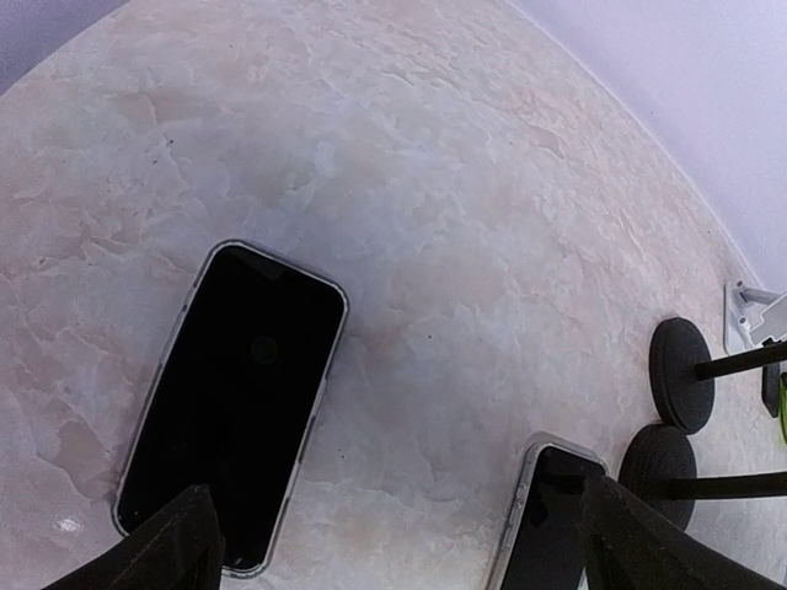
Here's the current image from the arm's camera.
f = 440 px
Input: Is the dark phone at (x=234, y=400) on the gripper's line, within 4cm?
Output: no
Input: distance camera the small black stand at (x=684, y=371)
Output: about 32.5cm
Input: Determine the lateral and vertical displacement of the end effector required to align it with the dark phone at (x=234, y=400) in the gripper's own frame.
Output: 7.3cm to the left, 3.5cm down
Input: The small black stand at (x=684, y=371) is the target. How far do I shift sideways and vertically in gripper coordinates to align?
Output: 25.8cm to the right, 11.7cm down
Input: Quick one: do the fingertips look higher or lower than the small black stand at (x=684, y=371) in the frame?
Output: lower
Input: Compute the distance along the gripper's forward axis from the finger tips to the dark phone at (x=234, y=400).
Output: about 8.1cm
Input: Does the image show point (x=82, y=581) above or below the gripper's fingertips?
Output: below
